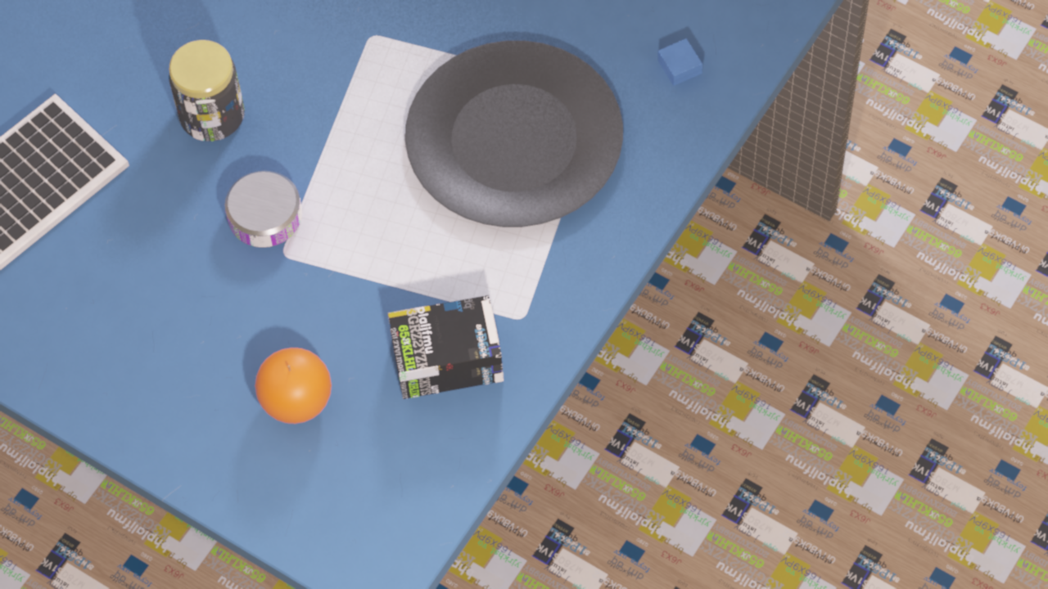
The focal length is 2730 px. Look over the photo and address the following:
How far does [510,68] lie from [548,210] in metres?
0.199

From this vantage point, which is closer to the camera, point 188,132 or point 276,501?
point 276,501

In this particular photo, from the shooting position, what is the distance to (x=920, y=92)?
12.758 ft

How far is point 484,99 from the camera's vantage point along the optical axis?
317.6 cm

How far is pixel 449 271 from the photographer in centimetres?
307.6

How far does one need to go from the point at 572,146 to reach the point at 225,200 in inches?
15.84

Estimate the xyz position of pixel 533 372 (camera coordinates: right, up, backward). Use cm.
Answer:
(1.0, -8.6, -301.4)

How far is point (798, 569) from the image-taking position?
11.662ft

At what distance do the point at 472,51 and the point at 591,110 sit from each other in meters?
0.160

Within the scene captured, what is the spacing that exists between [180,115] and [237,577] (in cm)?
72.1

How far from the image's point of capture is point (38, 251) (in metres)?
3.101

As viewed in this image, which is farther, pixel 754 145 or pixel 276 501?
pixel 754 145

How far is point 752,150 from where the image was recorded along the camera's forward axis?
3.759 meters

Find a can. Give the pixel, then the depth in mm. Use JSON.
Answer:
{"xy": [264, 209], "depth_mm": 3079}

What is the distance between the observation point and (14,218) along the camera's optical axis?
10.189 feet

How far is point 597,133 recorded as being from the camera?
314.2 centimetres

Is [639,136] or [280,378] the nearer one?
[280,378]

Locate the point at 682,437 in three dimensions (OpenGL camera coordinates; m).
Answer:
(0.212, -0.191, -3.647)

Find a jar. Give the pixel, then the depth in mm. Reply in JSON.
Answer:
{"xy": [205, 91], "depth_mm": 3069}
